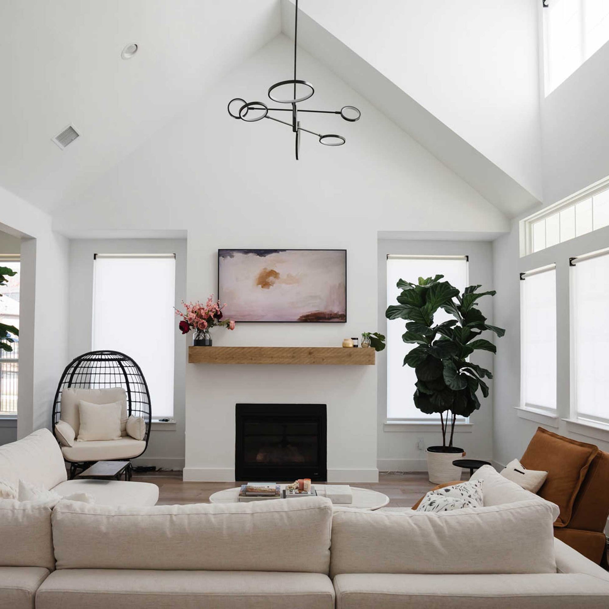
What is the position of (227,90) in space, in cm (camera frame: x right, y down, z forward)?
(-79, -219, 589)

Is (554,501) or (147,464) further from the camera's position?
(147,464)

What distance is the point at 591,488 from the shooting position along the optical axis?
316cm

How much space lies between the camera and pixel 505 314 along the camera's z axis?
593cm

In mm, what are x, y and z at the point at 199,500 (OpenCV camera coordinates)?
(-917, 1704, 5012)

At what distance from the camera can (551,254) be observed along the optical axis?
4801 mm

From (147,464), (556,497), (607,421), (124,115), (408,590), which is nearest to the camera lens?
(408,590)

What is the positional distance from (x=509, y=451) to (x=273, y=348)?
2.58m

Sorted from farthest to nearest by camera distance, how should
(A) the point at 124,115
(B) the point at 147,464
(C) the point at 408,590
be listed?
1. (B) the point at 147,464
2. (A) the point at 124,115
3. (C) the point at 408,590

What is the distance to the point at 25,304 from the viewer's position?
5.45m

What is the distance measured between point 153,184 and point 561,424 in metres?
4.36

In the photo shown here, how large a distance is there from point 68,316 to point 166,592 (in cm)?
514

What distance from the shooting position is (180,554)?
6.09 ft

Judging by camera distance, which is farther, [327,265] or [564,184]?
[327,265]

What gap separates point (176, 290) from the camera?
6359 millimetres

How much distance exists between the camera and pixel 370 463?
5719mm

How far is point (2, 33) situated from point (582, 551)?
443cm

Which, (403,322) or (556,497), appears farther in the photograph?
(403,322)

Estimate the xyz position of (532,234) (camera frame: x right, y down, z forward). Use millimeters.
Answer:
(2175, -670, 5492)

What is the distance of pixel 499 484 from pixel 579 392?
7.36ft

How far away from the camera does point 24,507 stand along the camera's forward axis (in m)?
1.95

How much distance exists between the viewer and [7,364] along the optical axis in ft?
22.0

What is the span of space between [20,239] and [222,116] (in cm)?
243
